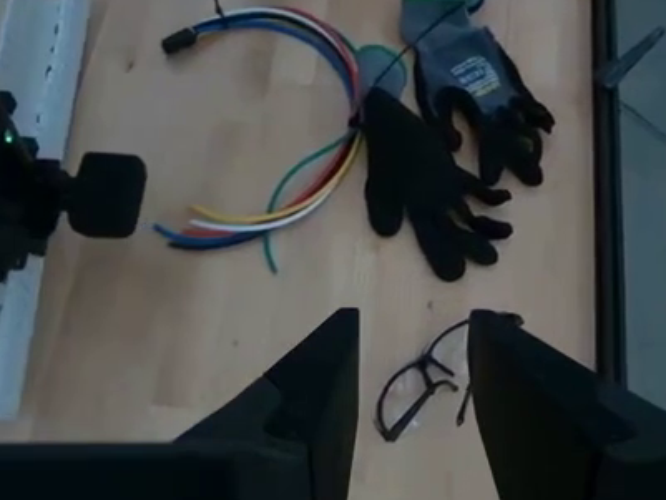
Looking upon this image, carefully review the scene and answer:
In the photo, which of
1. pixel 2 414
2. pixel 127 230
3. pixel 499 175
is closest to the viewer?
pixel 127 230

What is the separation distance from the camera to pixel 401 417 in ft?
1.524

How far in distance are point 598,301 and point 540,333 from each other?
2.64 inches

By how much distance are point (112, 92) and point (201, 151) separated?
10.5cm

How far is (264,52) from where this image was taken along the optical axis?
54.8 cm

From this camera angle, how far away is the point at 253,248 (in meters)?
0.494

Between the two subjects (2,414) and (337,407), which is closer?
(337,407)

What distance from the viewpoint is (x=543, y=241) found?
0.520 m

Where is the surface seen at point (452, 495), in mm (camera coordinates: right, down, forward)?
(101, 206, 452)

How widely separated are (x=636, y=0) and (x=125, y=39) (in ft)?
5.746

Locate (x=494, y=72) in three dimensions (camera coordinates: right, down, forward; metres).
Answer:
(0.167, -0.184, 0.548)

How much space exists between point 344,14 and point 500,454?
0.560 m

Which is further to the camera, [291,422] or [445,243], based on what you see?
[445,243]

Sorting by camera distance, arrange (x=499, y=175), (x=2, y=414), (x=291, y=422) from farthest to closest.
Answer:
1. (x=499, y=175)
2. (x=2, y=414)
3. (x=291, y=422)

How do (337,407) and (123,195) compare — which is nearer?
(337,407)

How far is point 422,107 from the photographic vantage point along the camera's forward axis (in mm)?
543

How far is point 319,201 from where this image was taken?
0.508 meters

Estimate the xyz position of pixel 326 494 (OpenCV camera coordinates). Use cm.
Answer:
(-0.1, 3.2, 7.1)

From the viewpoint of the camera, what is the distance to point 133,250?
0.484m

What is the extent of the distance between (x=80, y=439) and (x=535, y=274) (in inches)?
16.51

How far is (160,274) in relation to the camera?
1.576ft

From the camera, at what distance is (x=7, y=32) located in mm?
504

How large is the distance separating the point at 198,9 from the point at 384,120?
0.762 feet
